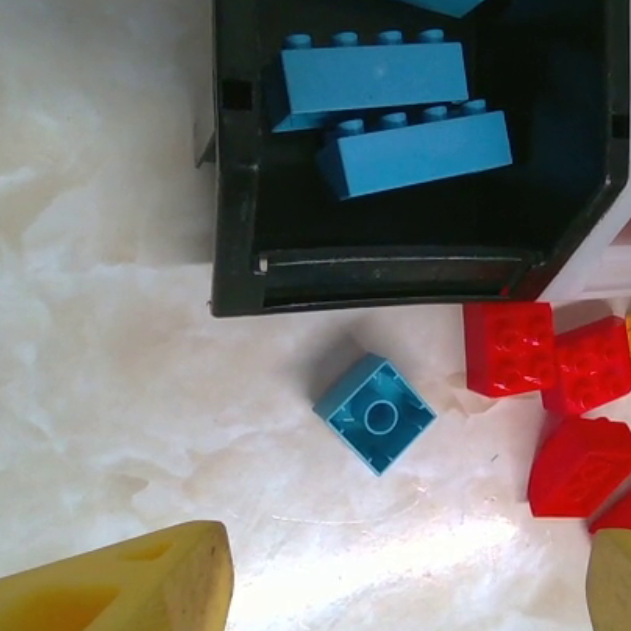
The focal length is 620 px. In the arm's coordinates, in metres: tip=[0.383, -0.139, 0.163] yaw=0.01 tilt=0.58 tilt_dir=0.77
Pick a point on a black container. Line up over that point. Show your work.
Black container: pixel (558, 36)
Going straight down, the gripper lands at: (241, 398)
Offset right in the image ~ 0.092 m
Offset up in the image ~ 0.124 m
Image right, in the arm's axes = (cos(yaw), sin(yaw)) = (cos(0.01), sin(0.01)) = (1.000, 0.010)
Image up, in the arm's axes = (-sin(yaw), cos(yaw)) = (-0.010, 1.000)
Move = offset right * image right + offset up * image up = 0.092 * (1.000, 0.010) + 0.124 * (-0.010, 1.000) = (0.091, 0.125) m
New position = tip + move = (0.383, -0.139) + (0.091, 0.125) = (0.474, -0.014) m
Length of the move = sqrt(0.091**2 + 0.125**2) = 0.155 m
Lined up before moving (within 0.02 m)? 0.155 >= 0.02, so no
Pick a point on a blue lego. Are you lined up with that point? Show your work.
Blue lego: pixel (370, 408)
Going straight down, the gripper lands at: (241, 398)
Offset right in the image ~ 0.042 m
Offset up in the image ~ -0.002 m
Image right, in the arm's axes = (cos(yaw), sin(yaw)) = (cos(0.01), sin(0.01)) = (1.000, 0.010)
Image up, in the arm's axes = (-sin(yaw), cos(yaw)) = (-0.010, 1.000)
Move = offset right * image right + offset up * image up = 0.042 * (1.000, 0.010) + (-0.002) * (-0.010, 1.000) = (0.042, -0.002) m
New position = tip + move = (0.383, -0.139) + (0.042, -0.002) = (0.425, -0.141) m
Length of the move = sqrt(0.042**2 + (-0.002)**2) = 0.042 m
Lined up (within 0.02 m)? 0.042 >= 0.02, so no
